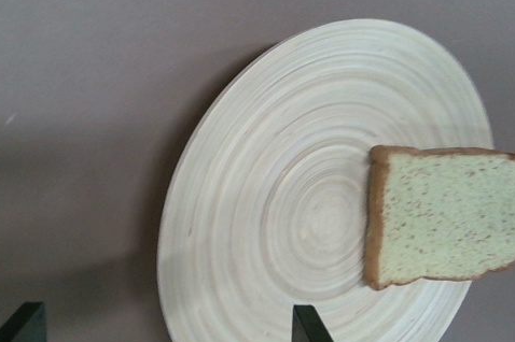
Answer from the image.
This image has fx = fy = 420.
fingertip closer (the round beige plate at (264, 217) or the bread slice)	The round beige plate.
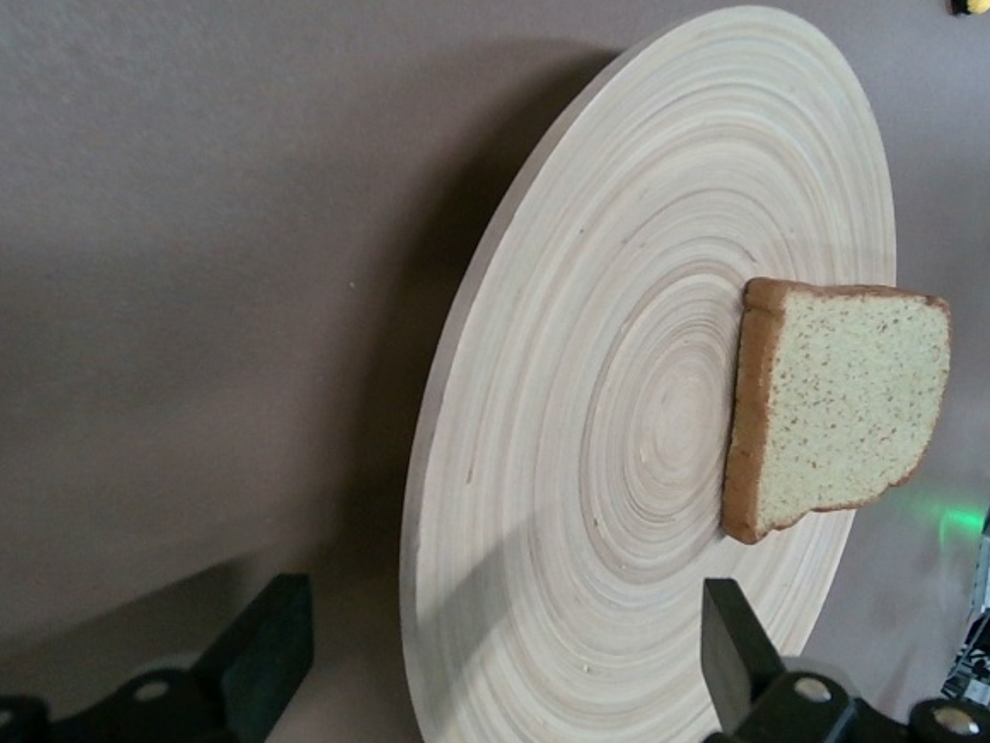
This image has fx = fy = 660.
fingertip closer (the bread slice at (844, 366) or the round beige plate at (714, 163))	The round beige plate.
